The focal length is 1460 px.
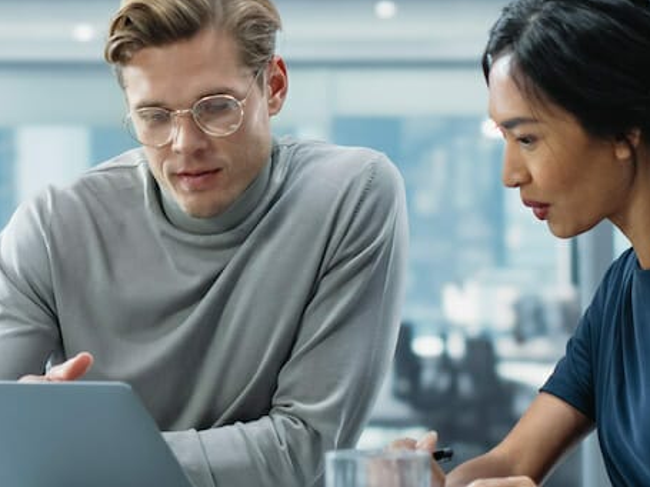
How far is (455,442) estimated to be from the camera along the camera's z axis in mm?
3690

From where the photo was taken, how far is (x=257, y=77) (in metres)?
2.05

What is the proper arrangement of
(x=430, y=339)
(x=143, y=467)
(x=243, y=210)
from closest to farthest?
(x=143, y=467) < (x=243, y=210) < (x=430, y=339)

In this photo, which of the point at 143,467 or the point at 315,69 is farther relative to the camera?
the point at 315,69

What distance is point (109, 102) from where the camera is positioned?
3.72m

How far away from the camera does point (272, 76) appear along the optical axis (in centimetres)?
212

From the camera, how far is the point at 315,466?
5.92ft

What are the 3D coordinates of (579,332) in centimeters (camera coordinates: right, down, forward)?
(34, 12, 192)

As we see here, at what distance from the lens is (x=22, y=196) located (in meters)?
3.71

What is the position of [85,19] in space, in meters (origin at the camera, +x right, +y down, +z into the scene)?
(-0.61, -0.57, 3.75)

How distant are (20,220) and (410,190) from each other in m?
1.78

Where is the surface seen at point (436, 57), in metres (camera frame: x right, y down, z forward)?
(0.28, -0.47, 3.72)

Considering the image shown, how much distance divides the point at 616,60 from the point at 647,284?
0.27 meters

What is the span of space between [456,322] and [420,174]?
1.27 ft

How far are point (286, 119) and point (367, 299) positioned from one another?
1784 mm

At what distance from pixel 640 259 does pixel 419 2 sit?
2.08m

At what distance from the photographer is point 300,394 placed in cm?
187

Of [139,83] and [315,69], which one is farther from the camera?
[315,69]

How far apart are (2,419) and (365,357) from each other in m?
0.59

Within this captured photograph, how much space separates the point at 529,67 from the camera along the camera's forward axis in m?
1.70

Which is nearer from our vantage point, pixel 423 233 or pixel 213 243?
pixel 213 243

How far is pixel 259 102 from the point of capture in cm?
206

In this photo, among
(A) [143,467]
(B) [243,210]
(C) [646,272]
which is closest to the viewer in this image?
(A) [143,467]
